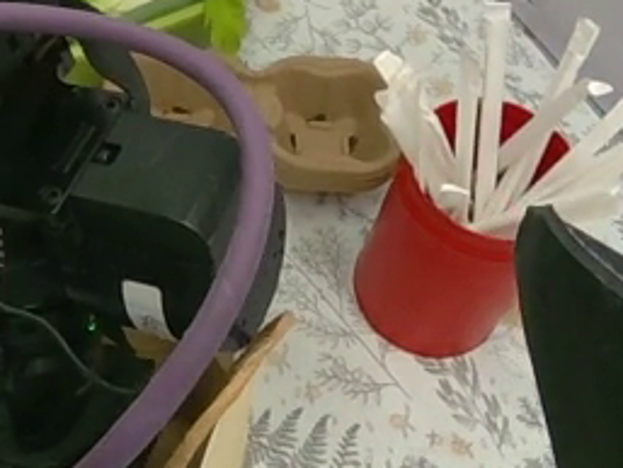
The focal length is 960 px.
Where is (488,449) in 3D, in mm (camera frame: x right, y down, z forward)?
(112, 136, 637)

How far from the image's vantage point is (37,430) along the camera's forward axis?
13.19 inches

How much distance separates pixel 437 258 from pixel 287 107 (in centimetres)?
20.3

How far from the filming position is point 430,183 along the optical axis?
0.551 metres

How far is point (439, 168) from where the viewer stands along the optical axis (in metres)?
0.546

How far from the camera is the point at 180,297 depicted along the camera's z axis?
0.918 feet

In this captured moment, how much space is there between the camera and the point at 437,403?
0.647 meters

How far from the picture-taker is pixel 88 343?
1.098 feet

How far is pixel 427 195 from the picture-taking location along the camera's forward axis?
55.3 cm

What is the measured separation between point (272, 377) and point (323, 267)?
9.1cm

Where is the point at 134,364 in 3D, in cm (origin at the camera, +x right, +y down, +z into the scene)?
(-6.7, 4.9, 36.6)

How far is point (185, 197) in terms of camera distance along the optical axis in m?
0.264

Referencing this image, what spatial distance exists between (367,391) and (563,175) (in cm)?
19.2

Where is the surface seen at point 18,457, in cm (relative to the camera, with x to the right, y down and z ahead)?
(-10.0, 7.5, 33.1)

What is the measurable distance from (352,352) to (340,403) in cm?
3.8

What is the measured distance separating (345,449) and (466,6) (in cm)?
42.7

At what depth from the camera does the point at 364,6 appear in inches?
32.63

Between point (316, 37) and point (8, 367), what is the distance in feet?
1.743
